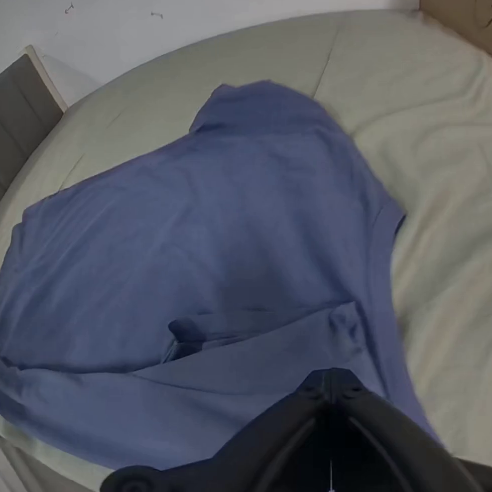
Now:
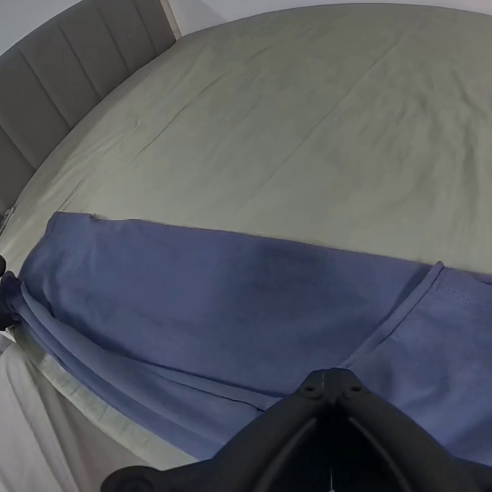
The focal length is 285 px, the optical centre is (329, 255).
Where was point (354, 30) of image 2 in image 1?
[197, 68]
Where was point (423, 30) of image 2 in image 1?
[259, 48]
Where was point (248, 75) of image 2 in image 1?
[106, 142]
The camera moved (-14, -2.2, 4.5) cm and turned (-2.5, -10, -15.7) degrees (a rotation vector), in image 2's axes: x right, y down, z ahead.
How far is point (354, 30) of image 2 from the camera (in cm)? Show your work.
Same point in image 1: (197, 68)
Lens distortion: too large to triangulate
Estimated depth ≈ 50.7 cm
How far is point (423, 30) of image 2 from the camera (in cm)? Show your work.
Same point in image 1: (259, 48)
Lens distortion: too large to triangulate
Estimated depth ≈ 48.4 cm
